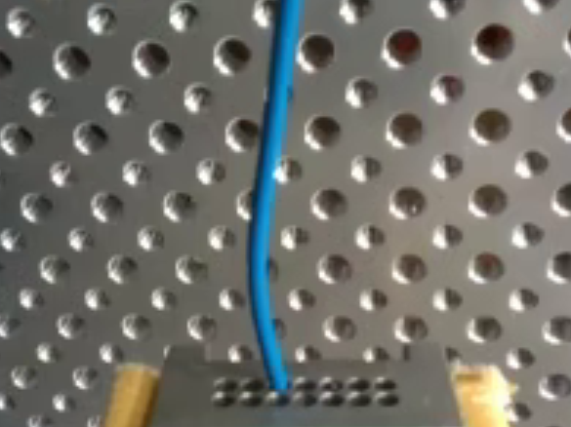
> Has the point at (499, 279) got more than 500 millimeters of space between it and the camera? True or false?
False.
> Has the point at (566, 232) got more than 150 millimeters of space between it and the camera? True or false?
True.
> Has the point at (361, 62) got more than 90 millimeters of space between it and the camera? True or false?
True.
> Has the point at (396, 86) got more than 100 millimeters of space between it and the camera? True or false?
True.
> Has the point at (387, 282) got more than 100 millimeters of space between it and the camera? True or false?
True.
> Has the point at (508, 171) got more than 400 millimeters of space between it and the camera? True or false?
False.
> What distance separates the point at (443, 97) from the camera, in millimeters? Just the number.
211
> Between the point at (499, 279) and the point at (396, 86), what's the distance, in millimeters? Just the number.
60
